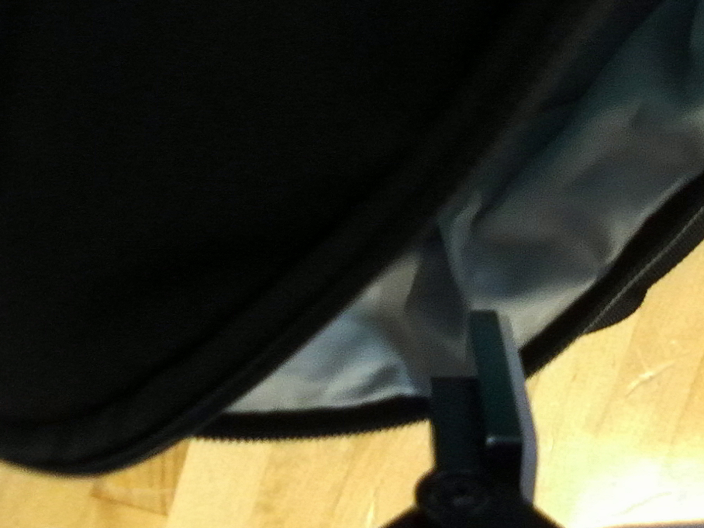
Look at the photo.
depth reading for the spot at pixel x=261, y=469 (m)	0.287
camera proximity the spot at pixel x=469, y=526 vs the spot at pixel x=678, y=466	spot at pixel x=469, y=526
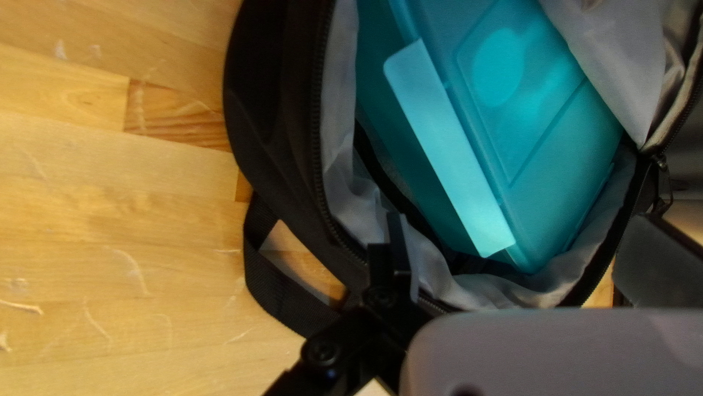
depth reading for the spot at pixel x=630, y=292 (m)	0.141
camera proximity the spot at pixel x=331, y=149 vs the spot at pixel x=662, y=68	spot at pixel x=331, y=149
